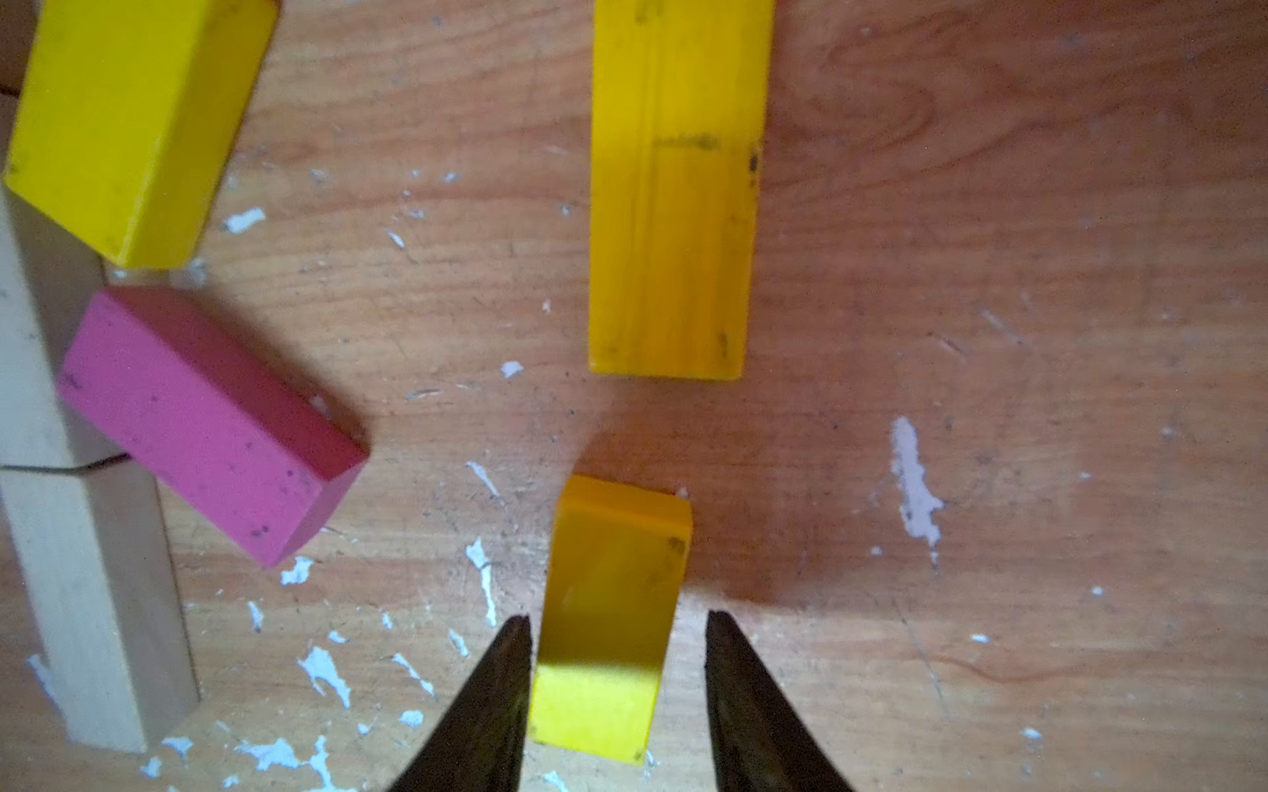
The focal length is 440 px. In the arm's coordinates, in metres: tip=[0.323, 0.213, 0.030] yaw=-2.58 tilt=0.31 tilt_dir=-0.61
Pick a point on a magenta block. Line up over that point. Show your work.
Magenta block: at (206, 424)
Where the gripper would land: (623, 638)
Error right in the image ≈ -0.091 m
Error up in the image ≈ 0.041 m
Image right, in the arm's axes = (cos(yaw), sin(yaw)) = (cos(-2.58), sin(-2.58)) = (-0.846, -0.533)
Image up, in the arm's axes = (-sin(yaw), cos(yaw)) = (0.533, -0.846)
Move = error right * image right + error up * image up = -0.091 * (-0.846, -0.533) + 0.041 * (0.533, -0.846) = (0.099, 0.014) m
Goal = tip + move = (0.323, 0.213) + (0.099, 0.014) = (0.422, 0.227) m
Length of the move = sqrt(0.099^2 + 0.014^2) = 0.100 m
Lined up before moving (within 0.02 m)? 0.100 >= 0.02, so no
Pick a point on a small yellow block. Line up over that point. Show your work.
Small yellow block: at (619, 549)
Where the gripper would land: (623, 638)
Error right in the image ≈ -0.001 m
Error up in the image ≈ 0.019 m
Image right, in the arm's axes = (cos(yaw), sin(yaw)) = (cos(-2.58), sin(-2.58)) = (-0.846, -0.533)
Image up, in the arm's axes = (-sin(yaw), cos(yaw)) = (0.533, -0.846)
Move = error right * image right + error up * image up = -0.001 * (-0.846, -0.533) + 0.019 * (0.533, -0.846) = (0.011, -0.016) m
Goal = tip + move = (0.323, 0.213) + (0.011, -0.016) = (0.334, 0.197) m
Length of the move = sqrt(0.011^2 + (-0.016)^2) = 0.019 m
Lined up before moving (within 0.02 m)? 0.019 < 0.02, so yes
